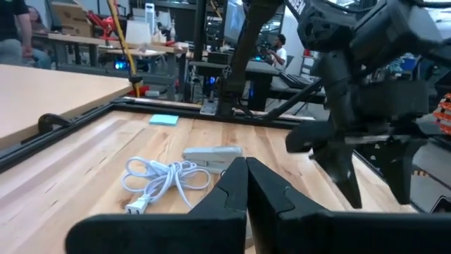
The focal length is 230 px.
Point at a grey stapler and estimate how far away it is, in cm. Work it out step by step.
Position in the image: (213, 158)
Endpoints: (212, 147), (212, 173)
Span in the image = 173 − 147 = 26 px
Physical span ≈ 5.0 cm
Distance from the camera = focal length × physical span ÷ span in the image = 230 × 5.0 ÷ 26 = 44.2 cm
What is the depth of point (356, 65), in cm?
28.1
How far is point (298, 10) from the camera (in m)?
0.388
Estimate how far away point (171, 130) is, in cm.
60.8
